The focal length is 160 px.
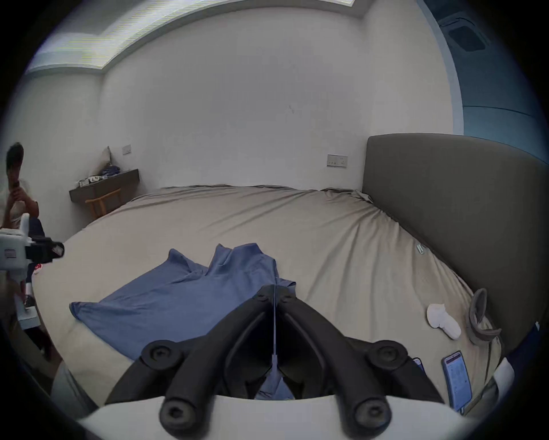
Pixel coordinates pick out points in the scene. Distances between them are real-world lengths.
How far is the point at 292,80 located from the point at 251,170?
0.835m

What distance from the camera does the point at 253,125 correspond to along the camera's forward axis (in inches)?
44.98

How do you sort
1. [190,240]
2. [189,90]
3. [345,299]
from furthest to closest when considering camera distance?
[189,90] → [190,240] → [345,299]

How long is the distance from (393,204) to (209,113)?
59.79 inches

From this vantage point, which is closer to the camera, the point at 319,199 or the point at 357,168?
the point at 319,199

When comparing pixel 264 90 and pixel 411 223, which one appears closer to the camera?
pixel 411 223

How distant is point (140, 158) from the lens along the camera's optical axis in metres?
1.275

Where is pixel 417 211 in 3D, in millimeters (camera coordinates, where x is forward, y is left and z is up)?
(588, -697, 42)

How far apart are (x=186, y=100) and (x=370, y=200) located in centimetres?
174.6

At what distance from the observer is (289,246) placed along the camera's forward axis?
1.826 ft

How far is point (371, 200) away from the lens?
1068 mm

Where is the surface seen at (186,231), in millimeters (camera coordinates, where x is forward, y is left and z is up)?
(626, 375, -49)

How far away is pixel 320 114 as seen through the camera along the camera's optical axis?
1.070 m

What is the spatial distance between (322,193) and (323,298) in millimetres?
978

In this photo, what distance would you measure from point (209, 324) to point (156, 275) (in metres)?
0.243

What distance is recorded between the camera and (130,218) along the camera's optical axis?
73.2 cm

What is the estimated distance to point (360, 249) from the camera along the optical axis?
0.534 m

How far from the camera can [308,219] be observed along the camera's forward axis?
76.8 cm

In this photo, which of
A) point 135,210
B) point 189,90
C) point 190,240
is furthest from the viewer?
point 189,90

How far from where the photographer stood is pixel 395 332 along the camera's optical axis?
23.4cm

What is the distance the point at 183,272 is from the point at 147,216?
621 mm

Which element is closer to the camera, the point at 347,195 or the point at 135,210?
the point at 135,210

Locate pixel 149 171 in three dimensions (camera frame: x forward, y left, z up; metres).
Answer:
(1.332, 1.307, 0.516)
